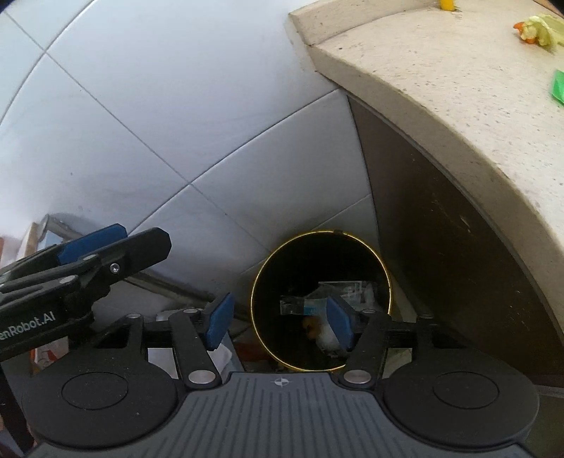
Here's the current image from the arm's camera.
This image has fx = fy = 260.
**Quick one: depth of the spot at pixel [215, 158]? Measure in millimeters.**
298

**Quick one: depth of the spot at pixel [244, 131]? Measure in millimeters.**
284

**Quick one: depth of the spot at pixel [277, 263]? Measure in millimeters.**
451

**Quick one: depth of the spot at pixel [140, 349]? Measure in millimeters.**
63

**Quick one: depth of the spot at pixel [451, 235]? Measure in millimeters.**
238

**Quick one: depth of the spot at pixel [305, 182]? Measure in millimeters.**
387

